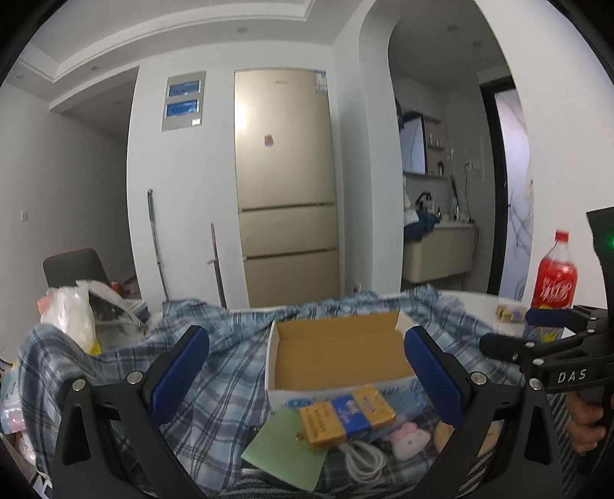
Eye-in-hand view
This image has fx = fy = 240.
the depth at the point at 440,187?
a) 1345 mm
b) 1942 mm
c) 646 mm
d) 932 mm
b)

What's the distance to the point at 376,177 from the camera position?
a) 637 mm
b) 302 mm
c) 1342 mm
c)

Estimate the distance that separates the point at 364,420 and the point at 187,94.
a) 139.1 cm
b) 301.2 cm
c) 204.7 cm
c)

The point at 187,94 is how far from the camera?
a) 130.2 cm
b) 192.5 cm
a)

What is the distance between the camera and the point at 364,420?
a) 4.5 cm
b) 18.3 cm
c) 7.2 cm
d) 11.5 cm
b)

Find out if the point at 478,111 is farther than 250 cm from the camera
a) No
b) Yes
a)

